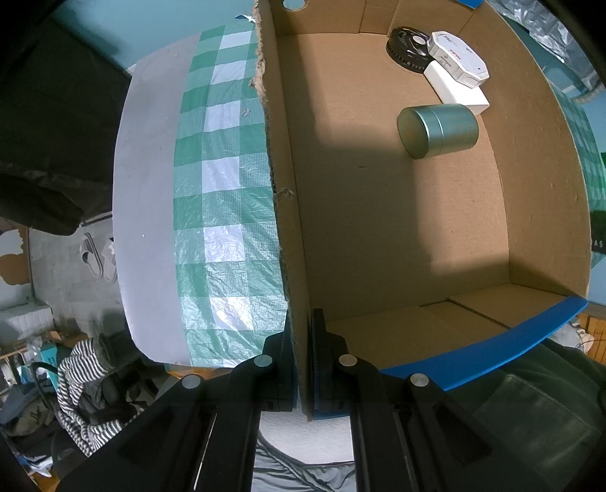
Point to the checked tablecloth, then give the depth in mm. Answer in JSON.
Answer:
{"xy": [224, 211], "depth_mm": 176}

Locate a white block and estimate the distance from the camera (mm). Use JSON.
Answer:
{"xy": [454, 88], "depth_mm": 136}

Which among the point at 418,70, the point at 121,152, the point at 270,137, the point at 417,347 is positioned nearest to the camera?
the point at 270,137

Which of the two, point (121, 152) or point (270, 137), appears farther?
point (121, 152)

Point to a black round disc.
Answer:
(407,45)

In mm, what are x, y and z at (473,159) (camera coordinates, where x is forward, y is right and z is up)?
(165, 166, 92)

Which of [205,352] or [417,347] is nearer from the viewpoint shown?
[417,347]

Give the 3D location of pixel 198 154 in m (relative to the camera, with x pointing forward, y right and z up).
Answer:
(0.174, -0.090, 0.087)

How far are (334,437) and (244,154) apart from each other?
1.904 feet

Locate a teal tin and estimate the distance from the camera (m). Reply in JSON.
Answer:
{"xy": [439, 130], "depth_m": 0.127}

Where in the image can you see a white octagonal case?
(456, 56)

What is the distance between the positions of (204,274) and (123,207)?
0.386ft

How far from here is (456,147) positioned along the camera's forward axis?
13.5 centimetres

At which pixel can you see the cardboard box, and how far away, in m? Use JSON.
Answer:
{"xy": [398, 226], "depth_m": 0.172}

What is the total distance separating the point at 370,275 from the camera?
0.574ft

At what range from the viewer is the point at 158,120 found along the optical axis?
17.3 cm

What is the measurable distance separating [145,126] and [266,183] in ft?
0.511

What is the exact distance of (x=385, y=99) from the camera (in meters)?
0.166

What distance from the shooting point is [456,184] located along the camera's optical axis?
168 mm

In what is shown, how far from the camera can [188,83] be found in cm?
17.0

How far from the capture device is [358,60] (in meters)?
0.164

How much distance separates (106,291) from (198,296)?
1.208 meters

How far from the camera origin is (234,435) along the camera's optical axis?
4.6 cm
